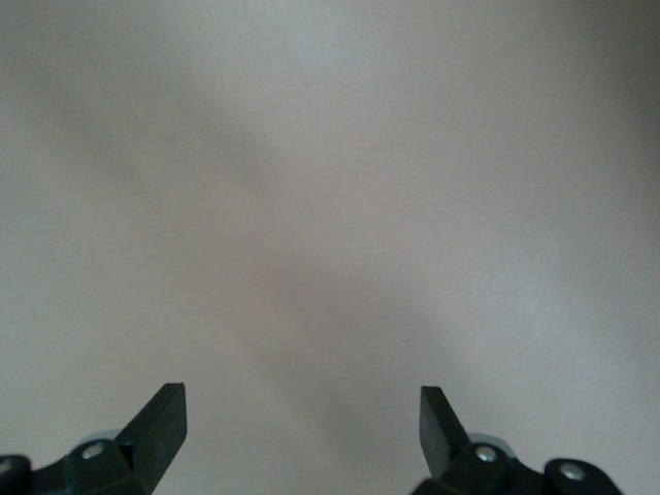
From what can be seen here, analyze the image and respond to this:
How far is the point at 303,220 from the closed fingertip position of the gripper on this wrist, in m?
0.191

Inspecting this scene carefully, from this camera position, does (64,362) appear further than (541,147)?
Yes

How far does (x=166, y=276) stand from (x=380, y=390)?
0.219 metres

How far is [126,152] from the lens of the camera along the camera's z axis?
0.325 meters

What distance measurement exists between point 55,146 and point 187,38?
0.142m

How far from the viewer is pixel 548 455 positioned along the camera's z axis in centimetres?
38.0

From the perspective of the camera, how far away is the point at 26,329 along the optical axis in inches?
14.41

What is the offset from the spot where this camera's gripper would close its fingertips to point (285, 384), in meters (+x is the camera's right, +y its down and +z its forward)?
(-0.033, 0.066, 0.207)

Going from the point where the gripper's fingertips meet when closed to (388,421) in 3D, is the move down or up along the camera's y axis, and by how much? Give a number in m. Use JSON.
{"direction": "down", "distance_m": 0.103}

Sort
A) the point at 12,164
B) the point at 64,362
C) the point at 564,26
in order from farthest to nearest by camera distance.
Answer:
the point at 64,362
the point at 12,164
the point at 564,26

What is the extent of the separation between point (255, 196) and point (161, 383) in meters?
0.201

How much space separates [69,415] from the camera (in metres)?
0.386

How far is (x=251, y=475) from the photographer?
395 millimetres

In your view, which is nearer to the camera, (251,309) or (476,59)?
(476,59)

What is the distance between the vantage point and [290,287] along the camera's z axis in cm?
34.9

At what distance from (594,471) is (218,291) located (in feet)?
1.003

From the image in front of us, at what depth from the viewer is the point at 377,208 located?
1.084 ft

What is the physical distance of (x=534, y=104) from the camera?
0.306 metres

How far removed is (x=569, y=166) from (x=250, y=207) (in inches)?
10.27

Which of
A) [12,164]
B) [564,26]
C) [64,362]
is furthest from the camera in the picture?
[64,362]

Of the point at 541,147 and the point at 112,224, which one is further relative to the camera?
the point at 112,224

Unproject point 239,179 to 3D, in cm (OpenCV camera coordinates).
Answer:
(-7.6, -5.7, 32.9)

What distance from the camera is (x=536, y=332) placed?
351mm

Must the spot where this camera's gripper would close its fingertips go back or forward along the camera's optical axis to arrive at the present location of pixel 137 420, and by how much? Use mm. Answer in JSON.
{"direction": "back", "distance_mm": 42}

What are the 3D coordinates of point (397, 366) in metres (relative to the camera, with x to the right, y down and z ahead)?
(0.059, 0.107, 0.363)

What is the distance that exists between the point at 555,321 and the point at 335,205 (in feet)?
0.714

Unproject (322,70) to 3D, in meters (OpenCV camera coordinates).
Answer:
(-0.008, -0.137, 0.306)
